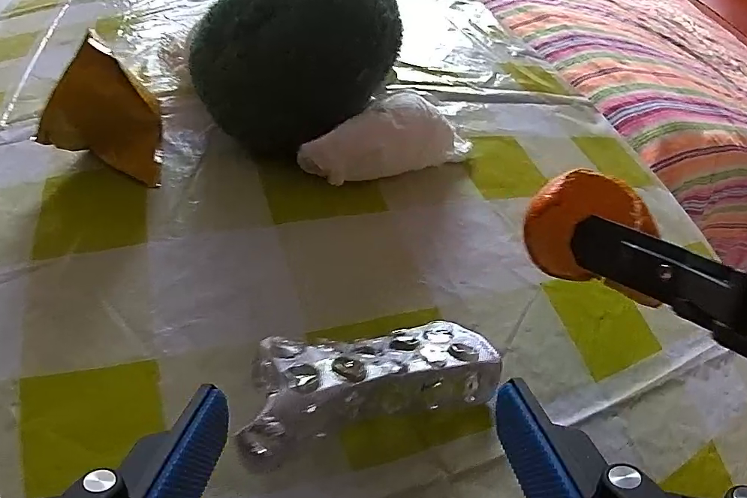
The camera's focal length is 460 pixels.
[request] If someone said the white tissue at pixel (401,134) is to the right of the yellow wrapper in this photo, would they be right?
[reply] yes
[request] Which way should the yellow wrapper slide to reach the nearer side edge of the photo, left or right?
[reply] left
